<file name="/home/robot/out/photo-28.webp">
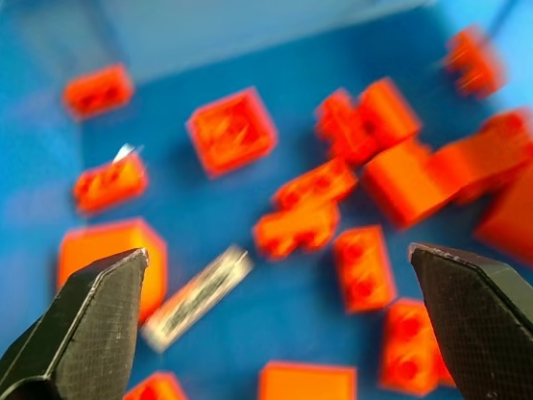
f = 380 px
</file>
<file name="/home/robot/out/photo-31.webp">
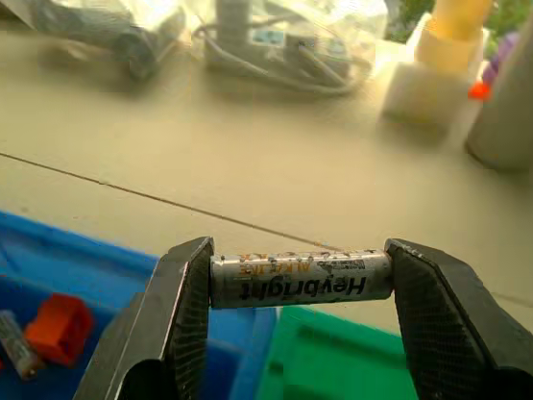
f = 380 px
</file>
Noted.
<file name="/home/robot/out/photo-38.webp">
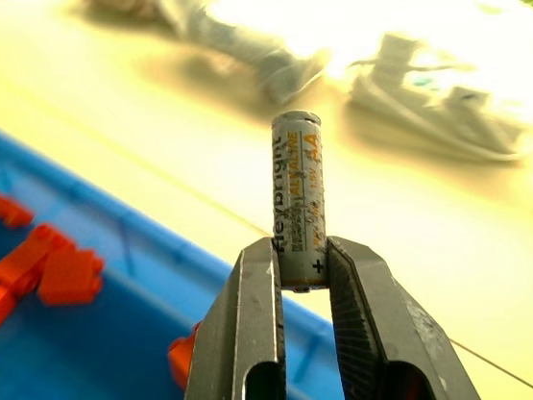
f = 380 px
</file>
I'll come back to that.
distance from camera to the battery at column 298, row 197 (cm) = 10
